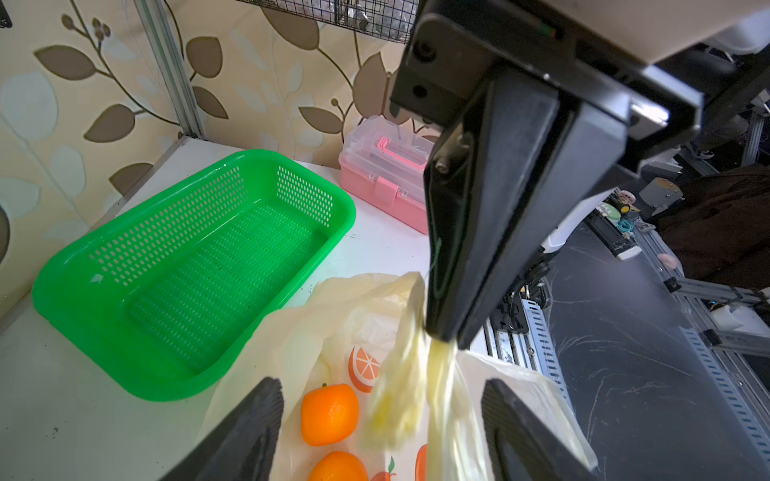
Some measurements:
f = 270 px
Of the two sideways gaps around the green basket at x=159, y=293, is the gap to the left border the larger one? no
If this photo were rotated 180 degrees, which side would the green basket at x=159, y=293 be on, right or left? right
